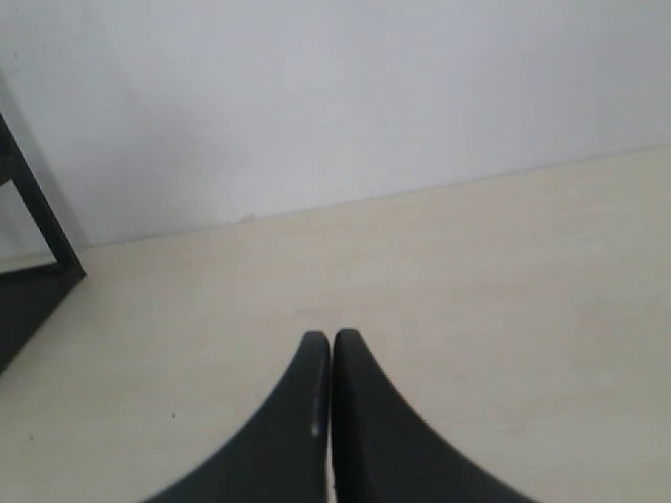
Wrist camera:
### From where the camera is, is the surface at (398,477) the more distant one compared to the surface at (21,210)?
no

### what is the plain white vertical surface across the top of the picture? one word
Wall

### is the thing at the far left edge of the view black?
Yes, it's black

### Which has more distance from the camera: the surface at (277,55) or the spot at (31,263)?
spot at (31,263)

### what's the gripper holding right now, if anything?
Nothing

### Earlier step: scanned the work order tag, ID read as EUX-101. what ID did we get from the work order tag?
The work order tag ID was EUX-101.

